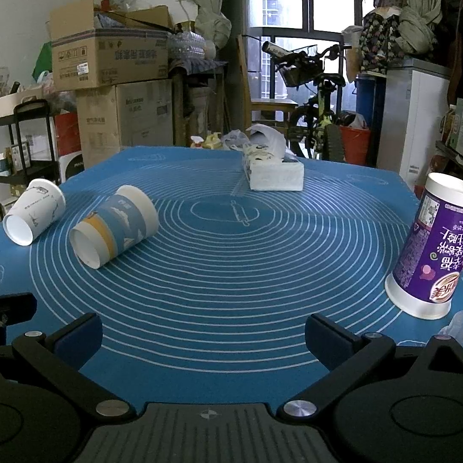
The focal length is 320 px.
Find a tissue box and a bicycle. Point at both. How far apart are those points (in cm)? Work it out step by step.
Tissue box: pixel (284, 175), depth ≈ 51.8 cm
Bicycle: pixel (326, 146), depth ≈ 100.6 cm
Offset in the image plane ≈ 34.9 cm
Depth offset = 100.6 - 51.8 = 48.8 cm
Straight-line distance = √(offset in the image plane² + depth offset²) = √(34.9² + 48.8²) = 60.0 cm
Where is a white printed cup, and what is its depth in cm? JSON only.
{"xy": [40, 206], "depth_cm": 38.5}
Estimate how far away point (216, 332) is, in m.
0.260
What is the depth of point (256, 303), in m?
0.292
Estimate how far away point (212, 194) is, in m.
0.521
